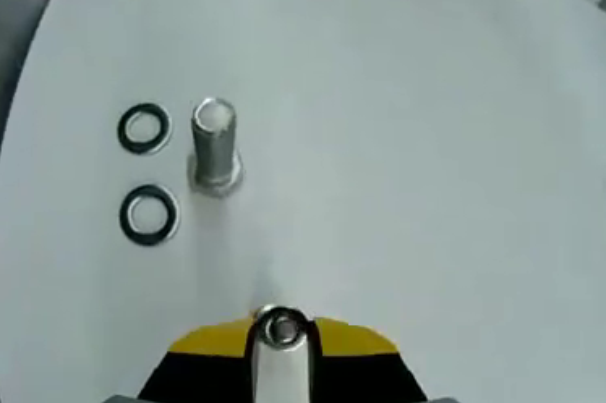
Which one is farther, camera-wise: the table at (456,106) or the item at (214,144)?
the table
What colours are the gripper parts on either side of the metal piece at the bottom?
Yellow and black.
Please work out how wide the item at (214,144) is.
2.0 cm
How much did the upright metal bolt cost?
The photo can't tell me that.
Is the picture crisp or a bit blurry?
A bit blurry.
